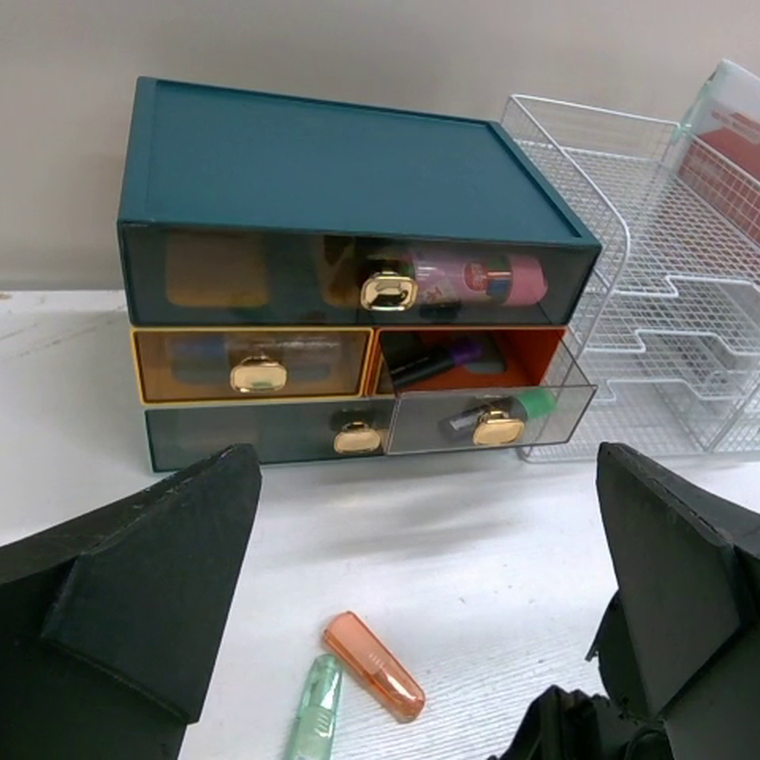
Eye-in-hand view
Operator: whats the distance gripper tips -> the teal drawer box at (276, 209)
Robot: 29.7 centimeters
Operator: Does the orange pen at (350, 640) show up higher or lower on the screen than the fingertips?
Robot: lower
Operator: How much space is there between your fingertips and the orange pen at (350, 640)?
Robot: 32.3 centimeters
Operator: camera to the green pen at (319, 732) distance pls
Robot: 37.9 centimeters
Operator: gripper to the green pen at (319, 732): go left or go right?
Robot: left
